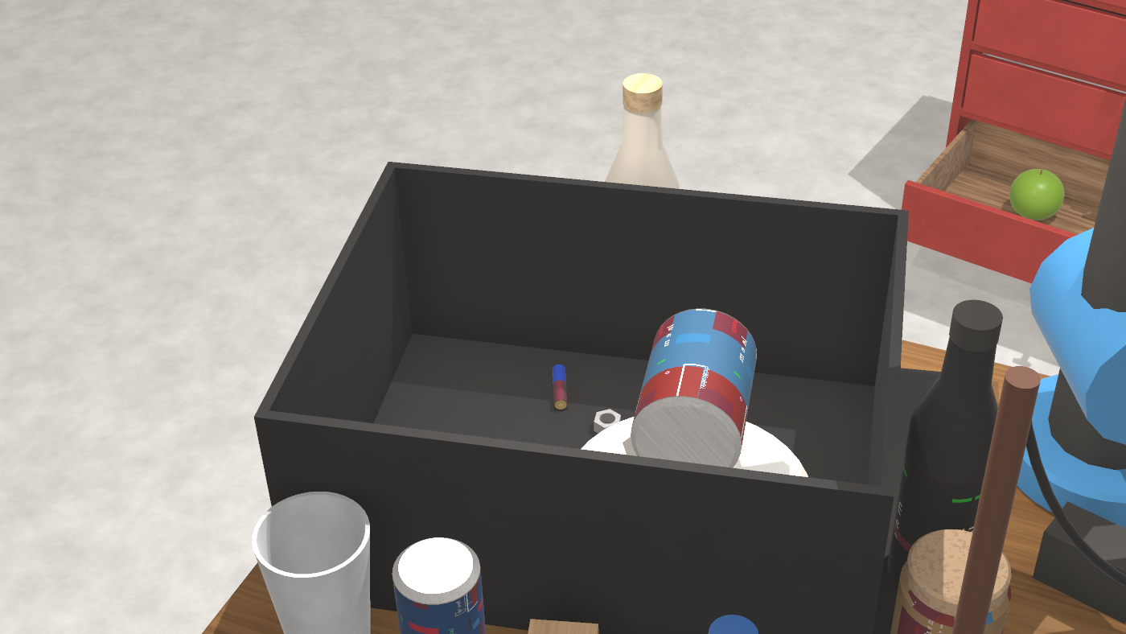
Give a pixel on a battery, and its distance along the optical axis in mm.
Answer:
[560,387], 1241 mm

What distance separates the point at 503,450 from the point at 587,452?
5.2 centimetres

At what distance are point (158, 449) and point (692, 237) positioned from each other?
1.348 metres

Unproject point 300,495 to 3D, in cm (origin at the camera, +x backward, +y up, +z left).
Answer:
(-101.3, -11.6, 17.1)

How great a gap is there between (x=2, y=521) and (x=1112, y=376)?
5.462ft

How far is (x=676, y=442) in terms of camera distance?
1030mm

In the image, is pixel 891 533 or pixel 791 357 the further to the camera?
pixel 791 357

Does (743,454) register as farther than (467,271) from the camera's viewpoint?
No

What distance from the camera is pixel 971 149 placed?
259.8 cm

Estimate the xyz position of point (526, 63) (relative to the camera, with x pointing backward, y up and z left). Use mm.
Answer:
(-3193, 520, 75)

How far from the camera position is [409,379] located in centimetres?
126.9

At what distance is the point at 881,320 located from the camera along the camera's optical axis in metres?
1.208

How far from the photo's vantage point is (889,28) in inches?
128.83

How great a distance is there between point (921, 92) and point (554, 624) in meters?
2.268

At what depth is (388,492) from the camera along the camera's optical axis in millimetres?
1008

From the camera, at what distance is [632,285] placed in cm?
123.5

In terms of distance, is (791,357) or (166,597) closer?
(791,357)

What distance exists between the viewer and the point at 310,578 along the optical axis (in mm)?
958

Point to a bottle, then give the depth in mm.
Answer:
[949,436], 988 mm
